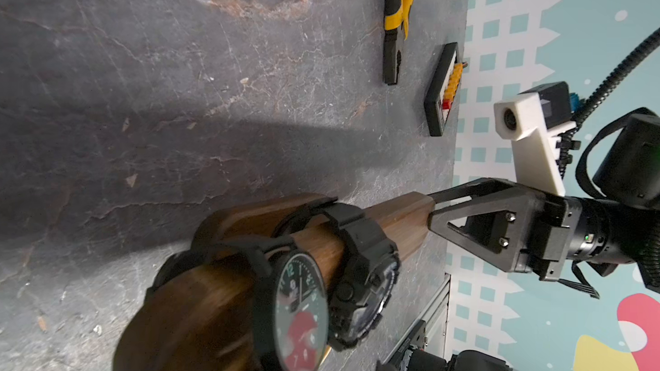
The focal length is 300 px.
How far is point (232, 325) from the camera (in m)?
0.092
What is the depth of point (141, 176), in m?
0.149
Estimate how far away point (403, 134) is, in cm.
41.4
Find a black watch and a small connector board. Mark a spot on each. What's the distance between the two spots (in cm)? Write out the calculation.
Black watch: at (361, 292), depth ≈ 13.6 cm
Small connector board: at (442, 89), depth ≈ 47.4 cm
Gap in the image plane ≈ 27.5 cm
Depth gap = 47.4 − 13.6 = 33.8 cm
Straight-line distance = √(gap in the image plane² + depth gap²) = √(27.5² + 33.8²) = 43.6 cm
